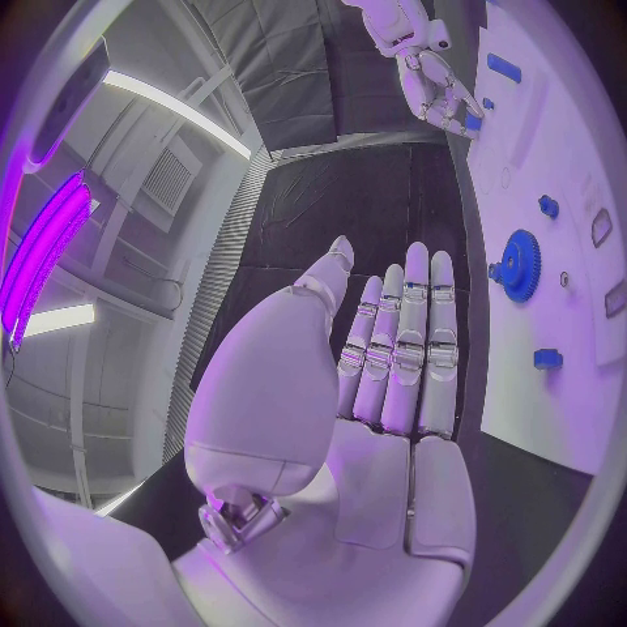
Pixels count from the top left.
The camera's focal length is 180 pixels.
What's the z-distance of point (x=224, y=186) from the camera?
~1.63 metres
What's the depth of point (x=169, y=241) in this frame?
~1.54 metres
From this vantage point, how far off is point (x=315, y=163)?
~1.08 metres
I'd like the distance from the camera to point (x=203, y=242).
~1.49 metres
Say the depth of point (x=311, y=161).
~1.10 metres
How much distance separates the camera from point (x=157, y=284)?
~1.52 metres
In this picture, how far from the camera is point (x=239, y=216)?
~1.32 metres
